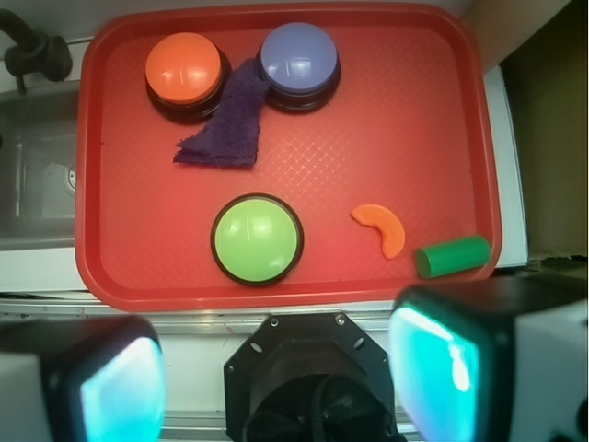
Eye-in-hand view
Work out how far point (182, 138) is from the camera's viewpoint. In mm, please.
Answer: Roughly 301 millimeters from the viewpoint.
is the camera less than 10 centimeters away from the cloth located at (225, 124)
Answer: No.
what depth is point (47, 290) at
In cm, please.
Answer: Close to 28.8 centimeters.
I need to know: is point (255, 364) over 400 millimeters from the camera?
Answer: No.
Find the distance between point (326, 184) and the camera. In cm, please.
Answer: Roughly 29.8 centimeters from the viewpoint.
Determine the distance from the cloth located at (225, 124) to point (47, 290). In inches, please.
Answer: The distance is about 9.5 inches.
